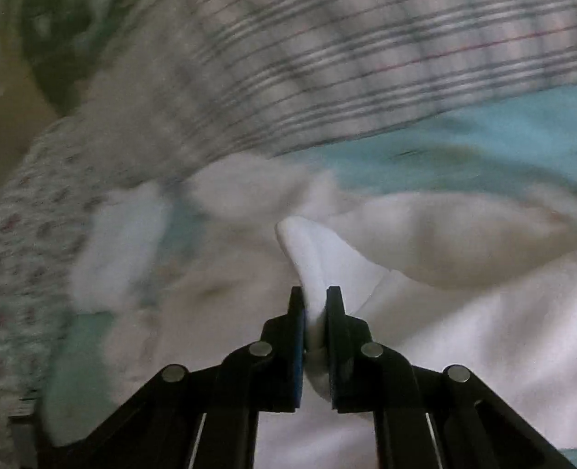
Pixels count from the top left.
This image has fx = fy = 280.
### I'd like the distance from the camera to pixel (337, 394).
6.7 centimeters.

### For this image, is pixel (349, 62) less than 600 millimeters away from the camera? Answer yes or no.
Yes.

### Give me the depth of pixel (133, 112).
47.7 centimeters.

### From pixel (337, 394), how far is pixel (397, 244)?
21.0 centimeters.

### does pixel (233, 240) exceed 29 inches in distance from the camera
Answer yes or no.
No.

